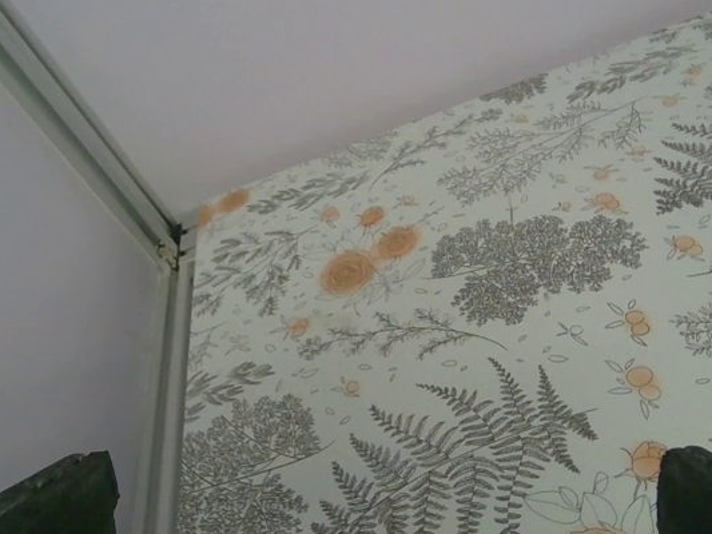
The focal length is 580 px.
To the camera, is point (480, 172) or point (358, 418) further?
point (480, 172)

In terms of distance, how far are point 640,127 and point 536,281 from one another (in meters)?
0.154

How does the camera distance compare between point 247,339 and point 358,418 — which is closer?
point 358,418

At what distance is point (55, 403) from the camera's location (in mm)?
355

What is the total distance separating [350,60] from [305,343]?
24.3cm

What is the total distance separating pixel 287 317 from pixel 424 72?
0.800 feet

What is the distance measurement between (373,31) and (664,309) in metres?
0.304

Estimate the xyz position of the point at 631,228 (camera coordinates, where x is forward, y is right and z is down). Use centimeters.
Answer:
(34.9, 16.9, -2.3)

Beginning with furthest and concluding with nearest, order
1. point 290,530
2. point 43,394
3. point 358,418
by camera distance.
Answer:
point 43,394 > point 358,418 > point 290,530

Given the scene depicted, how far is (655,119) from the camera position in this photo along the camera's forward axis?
1.334 ft

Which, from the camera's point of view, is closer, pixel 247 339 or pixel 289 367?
pixel 289 367

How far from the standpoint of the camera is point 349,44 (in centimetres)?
46.8

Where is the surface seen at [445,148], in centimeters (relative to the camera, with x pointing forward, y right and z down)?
(46.3, 7.2, -9.5)

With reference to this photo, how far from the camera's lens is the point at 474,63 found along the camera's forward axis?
0.491m

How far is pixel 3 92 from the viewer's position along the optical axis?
0.413m

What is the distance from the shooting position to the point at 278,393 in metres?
0.355

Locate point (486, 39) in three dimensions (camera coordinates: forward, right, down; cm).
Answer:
(47.9, 10.9, -18.9)

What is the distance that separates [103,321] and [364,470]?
0.242m

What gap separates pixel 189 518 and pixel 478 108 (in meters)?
0.374

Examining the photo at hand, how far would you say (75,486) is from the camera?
0.085 m

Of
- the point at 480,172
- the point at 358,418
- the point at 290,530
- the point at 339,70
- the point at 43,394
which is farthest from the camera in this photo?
the point at 339,70

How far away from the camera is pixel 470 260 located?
375 mm

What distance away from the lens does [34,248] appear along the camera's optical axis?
385 mm
